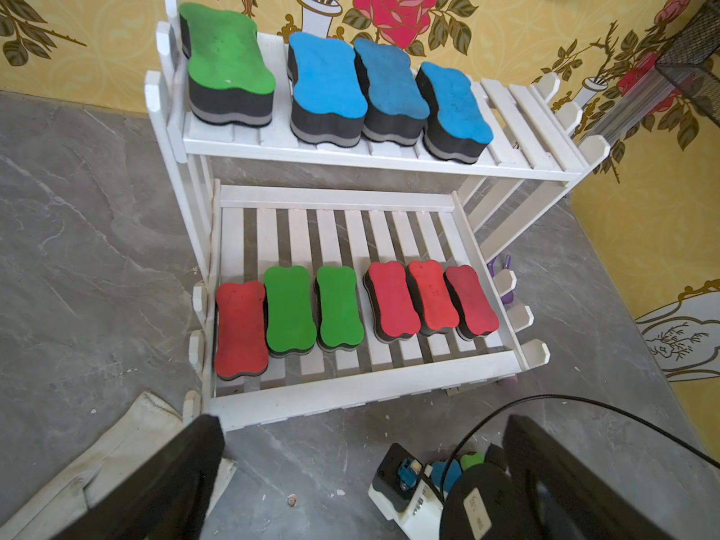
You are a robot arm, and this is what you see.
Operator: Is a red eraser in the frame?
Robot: yes
